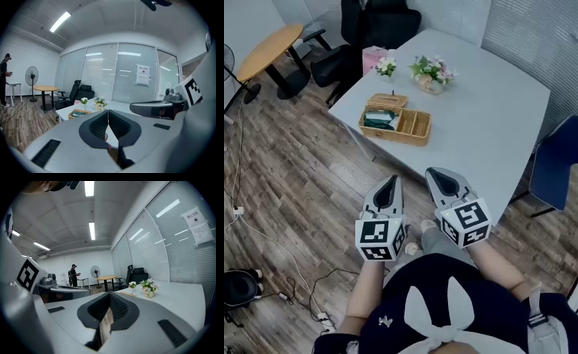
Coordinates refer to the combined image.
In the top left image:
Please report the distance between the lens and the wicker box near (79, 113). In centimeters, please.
41.2 centimeters, roughly.
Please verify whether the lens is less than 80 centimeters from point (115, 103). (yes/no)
No
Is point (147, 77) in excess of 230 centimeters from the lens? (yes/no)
No
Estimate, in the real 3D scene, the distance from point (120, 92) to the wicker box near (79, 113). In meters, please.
That's roughly 0.988 meters.
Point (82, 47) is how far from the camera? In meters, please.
Its depth is about 1.621 meters.
